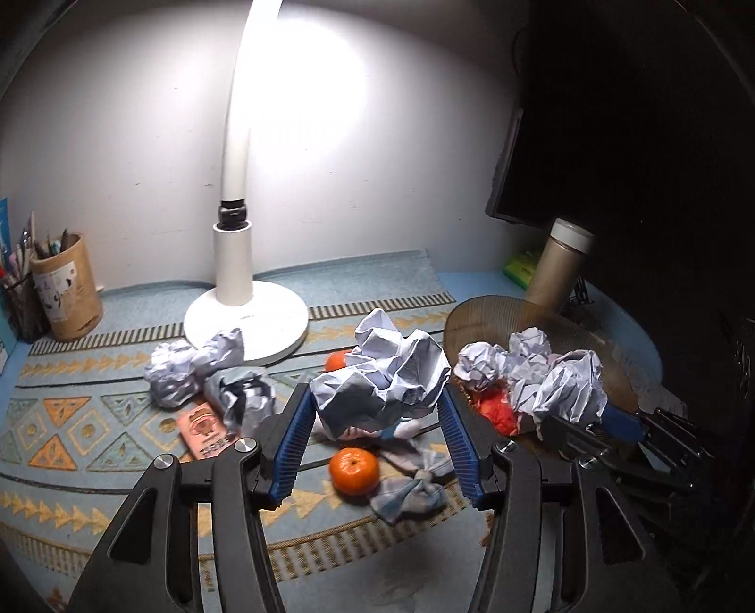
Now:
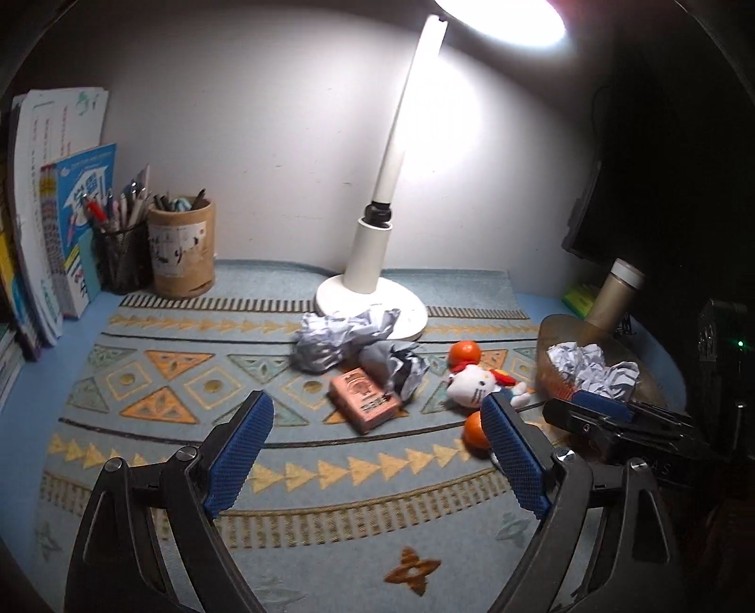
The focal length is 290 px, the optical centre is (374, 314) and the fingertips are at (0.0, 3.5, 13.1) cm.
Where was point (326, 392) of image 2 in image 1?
[179, 430]
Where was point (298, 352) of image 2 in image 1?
[151, 388]
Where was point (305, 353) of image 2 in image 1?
[155, 390]
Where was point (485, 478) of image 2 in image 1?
[360, 530]
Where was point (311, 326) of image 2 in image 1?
[153, 361]
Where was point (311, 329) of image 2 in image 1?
[153, 364]
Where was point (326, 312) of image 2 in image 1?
[187, 337]
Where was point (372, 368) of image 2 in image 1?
[213, 403]
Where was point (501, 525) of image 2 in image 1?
[383, 587]
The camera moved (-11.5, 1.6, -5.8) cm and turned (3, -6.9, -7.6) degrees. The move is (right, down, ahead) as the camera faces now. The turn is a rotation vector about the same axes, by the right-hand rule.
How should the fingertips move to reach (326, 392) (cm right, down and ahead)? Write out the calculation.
In image 1: (179, 430)
Lens distortion: too large to triangulate
Depth by eye ≈ 27.6 cm
Right of the camera ≈ -4.7 cm
Down from the camera ≈ 7.6 cm
Offset = (right, down, depth) - fingertips = (-4.7, 7.6, 27.6) - (0.0, 3.5, 13.1) = (-4.7, 4.1, 14.5) cm
Would the fingertips close on that exact spot? no
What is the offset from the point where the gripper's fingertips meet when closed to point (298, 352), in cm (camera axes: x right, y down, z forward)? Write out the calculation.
In image 1: (151, 388)
Lens distortion: too large to triangulate
Depth by eye ≈ 28.5 cm
Right of the camera ≈ -7.7 cm
Down from the camera ≈ 3.8 cm
Offset = (right, down, depth) - fingertips = (-7.7, 3.8, 28.5) - (0.0, 3.5, 13.1) = (-7.7, 0.3, 15.4) cm
Would the fingertips close on that exact spot? no
